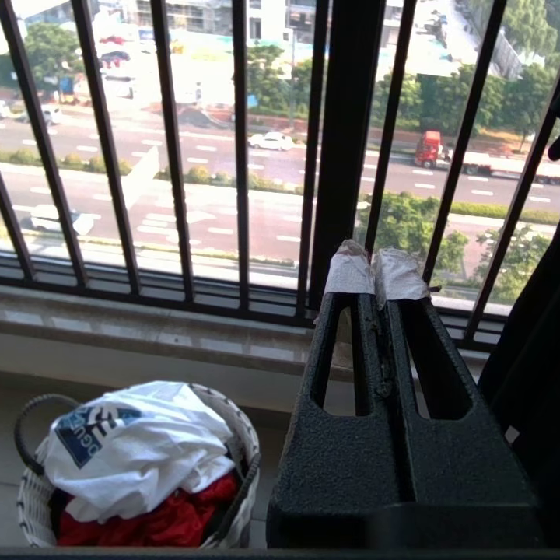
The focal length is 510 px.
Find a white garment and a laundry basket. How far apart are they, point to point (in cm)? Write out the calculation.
White garment: at (135, 446), depth: about 76.6 cm
Laundry basket: at (229, 537), depth: about 79.7 cm
Offset across the image: about 20.6 cm
Depth offset = 79.7 - 76.6 = 3.1 cm
Distance = sqrt(offset across the image^2 + depth offset^2) = sqrt(20.6^2 + 3.1^2) = 20.8 cm
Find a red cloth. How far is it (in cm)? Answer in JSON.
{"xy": [173, 526], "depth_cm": 75.5}
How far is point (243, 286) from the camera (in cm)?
111.8
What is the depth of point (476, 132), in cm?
87.1
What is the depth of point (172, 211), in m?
1.060
